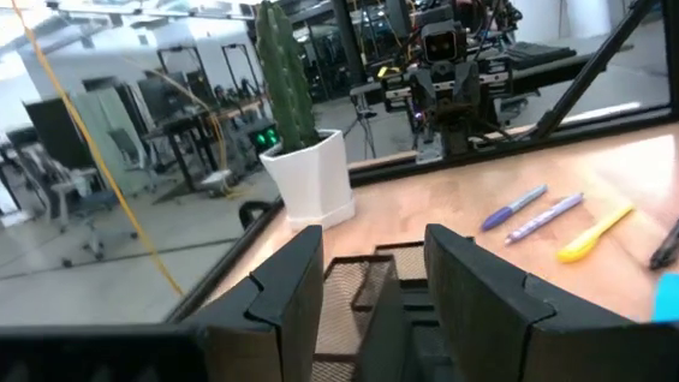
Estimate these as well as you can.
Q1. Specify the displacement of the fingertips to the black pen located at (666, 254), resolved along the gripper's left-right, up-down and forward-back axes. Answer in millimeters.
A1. 290 to the right; 136 down; 207 forward

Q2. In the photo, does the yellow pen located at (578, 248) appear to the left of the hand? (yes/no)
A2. no

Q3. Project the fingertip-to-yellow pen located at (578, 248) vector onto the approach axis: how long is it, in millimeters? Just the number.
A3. 249

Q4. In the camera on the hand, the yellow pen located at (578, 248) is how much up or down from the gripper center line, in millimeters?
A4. 155 down

